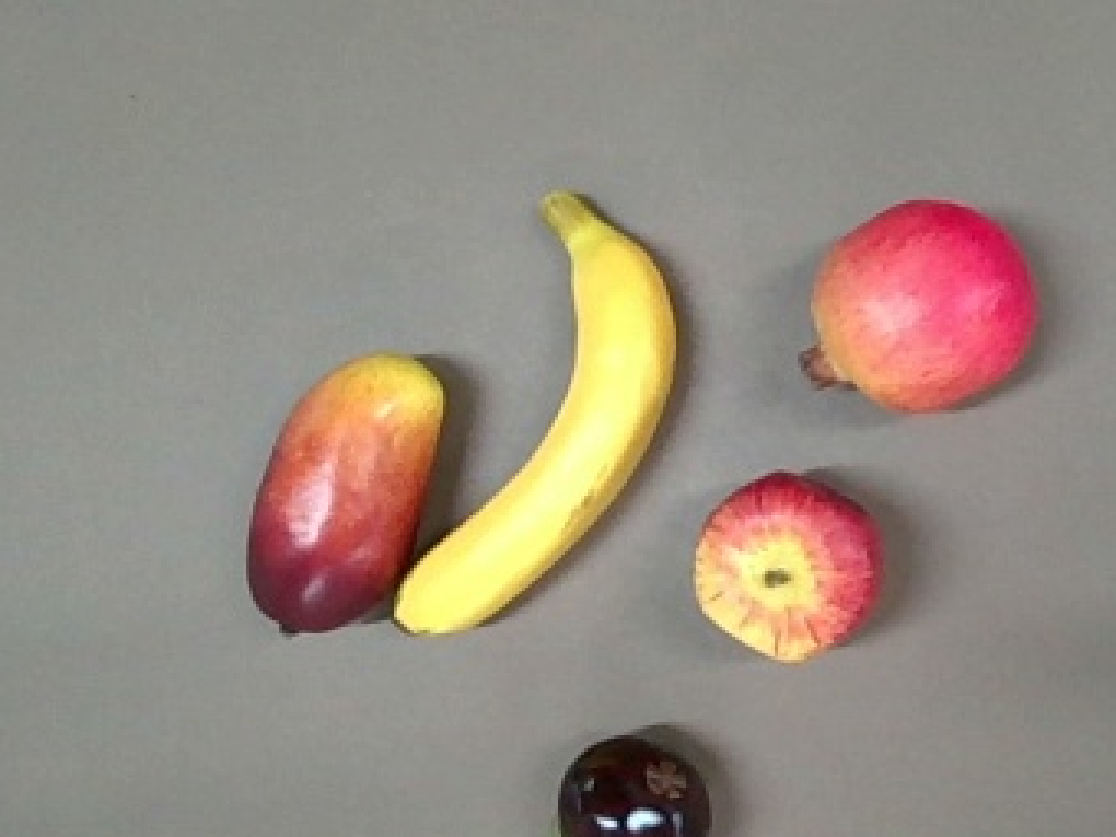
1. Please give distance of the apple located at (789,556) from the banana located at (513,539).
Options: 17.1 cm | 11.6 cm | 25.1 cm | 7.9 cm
11.6 cm
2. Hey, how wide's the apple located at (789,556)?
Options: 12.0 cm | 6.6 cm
6.6 cm
